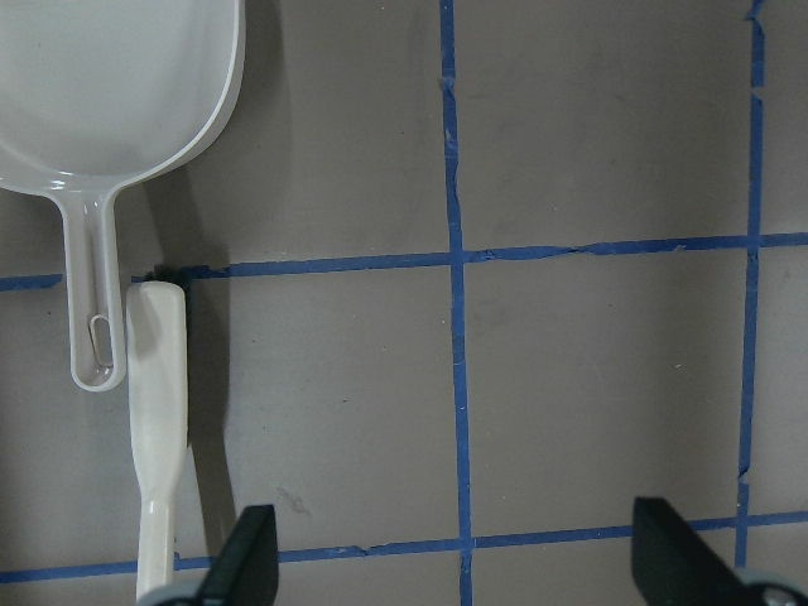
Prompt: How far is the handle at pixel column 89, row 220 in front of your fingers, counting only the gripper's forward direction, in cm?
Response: Approx. 22.5 centimetres

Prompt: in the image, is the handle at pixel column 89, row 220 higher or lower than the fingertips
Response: Higher

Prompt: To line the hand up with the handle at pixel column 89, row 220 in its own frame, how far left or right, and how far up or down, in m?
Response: 0.216 metres left, 0.086 metres up

